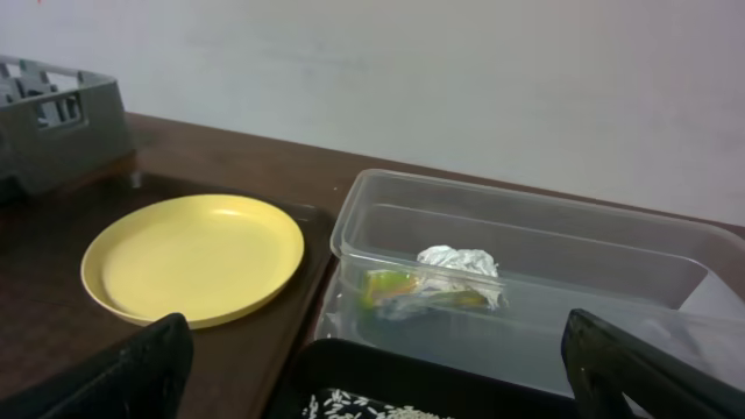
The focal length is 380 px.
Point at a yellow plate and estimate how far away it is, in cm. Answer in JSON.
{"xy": [198, 257], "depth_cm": 35.9}
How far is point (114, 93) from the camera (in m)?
0.504
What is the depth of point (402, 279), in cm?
28.0
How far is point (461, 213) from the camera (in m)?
0.345
